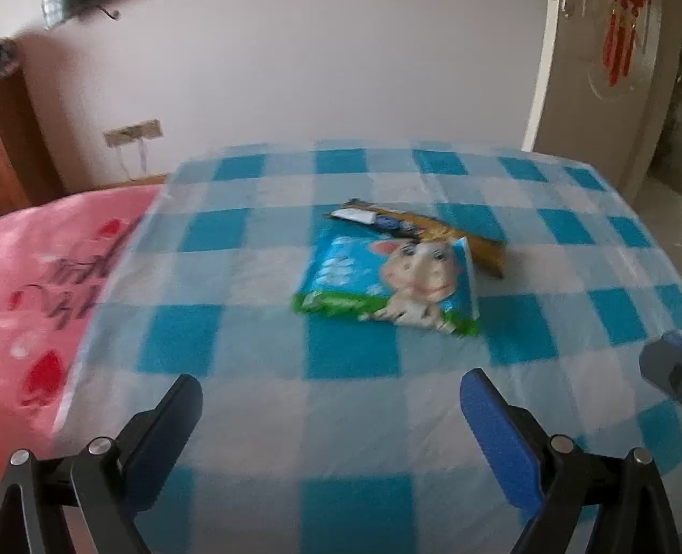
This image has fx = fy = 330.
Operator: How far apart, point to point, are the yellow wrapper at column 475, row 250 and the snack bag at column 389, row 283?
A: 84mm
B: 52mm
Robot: A: 84mm
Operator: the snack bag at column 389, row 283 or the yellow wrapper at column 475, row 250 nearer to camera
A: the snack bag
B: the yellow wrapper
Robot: A: the snack bag
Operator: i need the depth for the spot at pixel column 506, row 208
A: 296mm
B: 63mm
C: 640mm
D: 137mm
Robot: A: 296mm
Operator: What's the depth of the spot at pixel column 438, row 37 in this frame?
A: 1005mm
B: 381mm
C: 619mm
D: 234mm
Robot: A: 1005mm
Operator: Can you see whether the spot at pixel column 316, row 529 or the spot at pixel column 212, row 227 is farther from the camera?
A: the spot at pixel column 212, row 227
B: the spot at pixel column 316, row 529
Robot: A: the spot at pixel column 212, row 227
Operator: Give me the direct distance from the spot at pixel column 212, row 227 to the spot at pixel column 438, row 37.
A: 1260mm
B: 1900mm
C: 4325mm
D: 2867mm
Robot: A: 1260mm
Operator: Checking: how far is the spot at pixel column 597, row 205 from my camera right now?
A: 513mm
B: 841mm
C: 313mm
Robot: C: 313mm
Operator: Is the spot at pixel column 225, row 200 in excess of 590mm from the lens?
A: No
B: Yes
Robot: A: No
